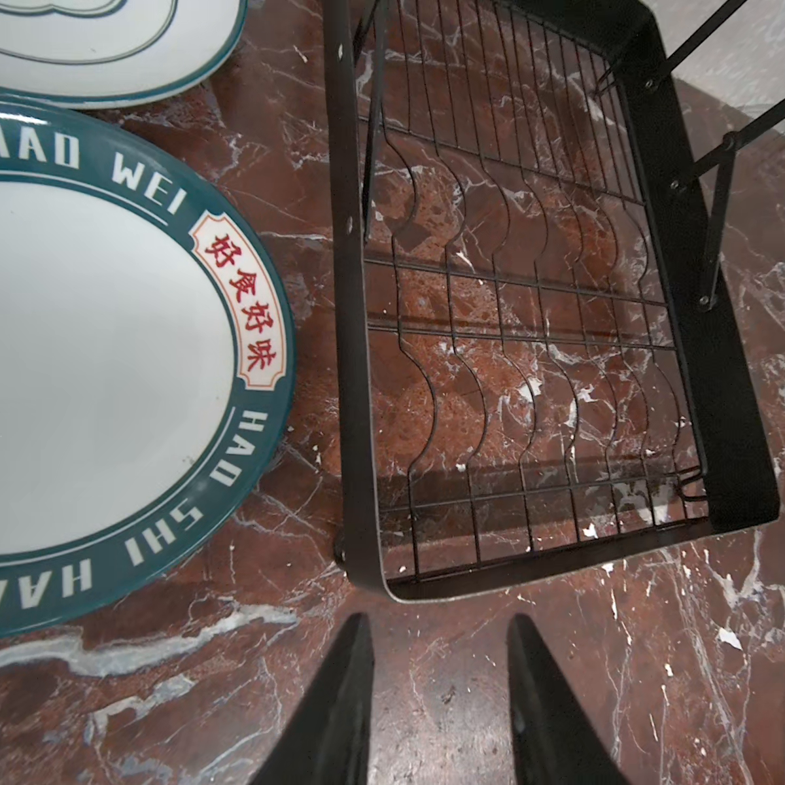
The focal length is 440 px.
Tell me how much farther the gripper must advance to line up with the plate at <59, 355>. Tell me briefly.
Something like 11.0 cm.
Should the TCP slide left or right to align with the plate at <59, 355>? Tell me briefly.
Pretty sure it's left.
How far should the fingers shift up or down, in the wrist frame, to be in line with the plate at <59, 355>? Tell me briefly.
That's 1.7 cm up, gripper frame.
